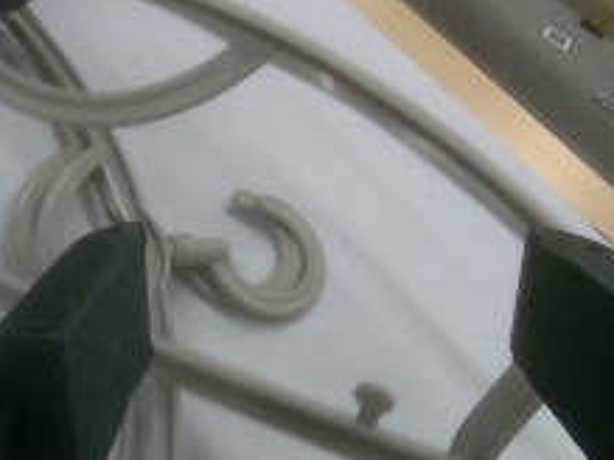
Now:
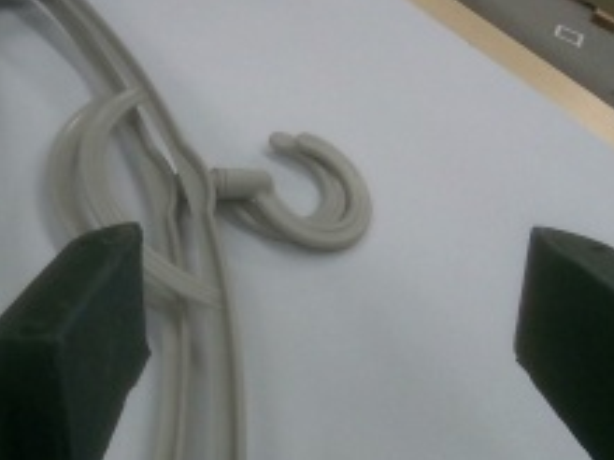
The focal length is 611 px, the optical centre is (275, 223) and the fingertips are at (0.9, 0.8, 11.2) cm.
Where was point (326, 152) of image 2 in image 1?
[287, 216]
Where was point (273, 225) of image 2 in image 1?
[225, 295]
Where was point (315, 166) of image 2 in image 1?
[275, 230]
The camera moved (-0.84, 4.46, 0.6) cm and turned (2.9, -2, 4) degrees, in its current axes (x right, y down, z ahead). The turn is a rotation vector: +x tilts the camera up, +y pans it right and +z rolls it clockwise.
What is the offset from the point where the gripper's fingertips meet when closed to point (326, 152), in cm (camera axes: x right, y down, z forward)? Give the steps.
Same point in image 1: (287, 216)
Lens distortion: small
With the camera's turn undone = (287, 216) rotated by (-2.9, 2, -4) degrees = (309, 245)
Disparity in y = 245 - 152 = 93 px
Pixels from centre = 245 - 223 = 22 px
Depth = (focal length * move down - pixels from centre * move ahead) / disparity = (611 * 4.46 - 22 * 0.6) / 93 = (2725.06 - 13.2) / 93 = 2711.86 / 93 = 29.2 cm
Right of the camera = (x - centre x) * depth / focal length = (326 - 275) * 29.2 / 611 = 2.4 cm
Down from the camera = (y - centre y) * depth / focal length = (152 - 223) * 29.2 / 611 = -3.4 cm
Offset = (right, down, depth) - fingertips = (2.4, -3.4, 29.2) - (0.9, 0.8, 11.2) = (1.5, -4.2, 18.0) cm
Between the fingers? no
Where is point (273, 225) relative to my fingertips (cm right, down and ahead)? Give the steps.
Same point in image 1: (225, 295)
Lens distortion: small
With the camera's turn undone = (225, 295) rotated by (-2.9, 2, -4) degrees = (252, 329)
Disparity in y = 329 - 225 = 104 px
Pixels from centre = 329 - 223 = 106 px
Depth = (focal length * move down - pixels from centre * move ahead) / disparity = (611 * 4.46 - 106 * 0.6) / 104 = (2725.06 - 63.6) / 104 = 2661.46 / 104 = 25.6 cm
Right of the camera = (x - centre x) * depth / focal length = (273 - 275) * 25.6 / 611 = -0.1 cm
Down from the camera = (y - centre y) * depth / focal length = (225 - 223) * 25.6 / 611 = 0.1 cm
Offset = (right, down, depth) - fingertips = (-0.1, 0.1, 25.6) - (0.9, 0.8, 11.2) = (-1.0, -0.7, 14.4) cm
Between the fingers? no
